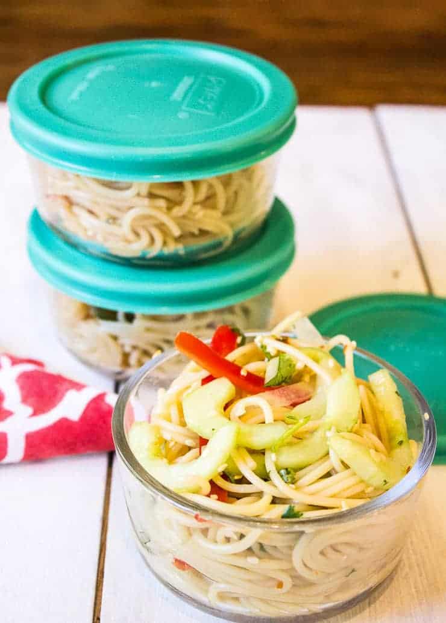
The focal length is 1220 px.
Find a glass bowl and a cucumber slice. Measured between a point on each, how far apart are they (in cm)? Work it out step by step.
Glass bowl: at (155, 212), depth ≈ 53.3 cm
Cucumber slice: at (214, 417), depth ≈ 45.6 cm
Offset in the image plane ≈ 8.7 cm
Depth offset = 53.3 - 45.6 = 7.7 cm
Straight-line distance = √(offset in the image plane² + depth offset²) = √(8.7² + 7.7²) = 11.6 cm
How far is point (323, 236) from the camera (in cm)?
70.7
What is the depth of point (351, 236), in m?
0.708
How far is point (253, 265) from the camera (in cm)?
56.2
